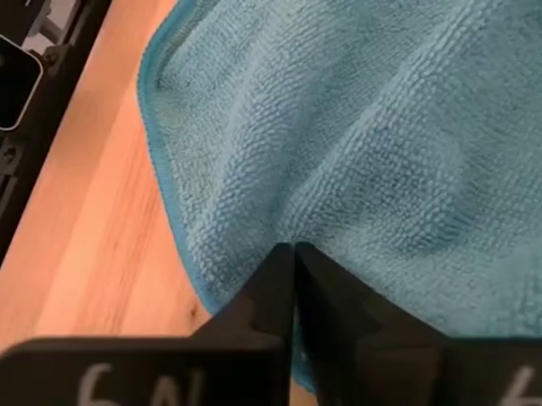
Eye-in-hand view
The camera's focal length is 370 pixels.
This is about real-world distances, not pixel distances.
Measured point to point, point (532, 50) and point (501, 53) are 0.007 m apart.
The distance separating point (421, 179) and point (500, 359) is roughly 0.071 m.
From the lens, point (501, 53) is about 0.098 m away.
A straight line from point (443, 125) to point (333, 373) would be 0.072 m long.
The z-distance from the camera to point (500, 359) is 0.035 m.
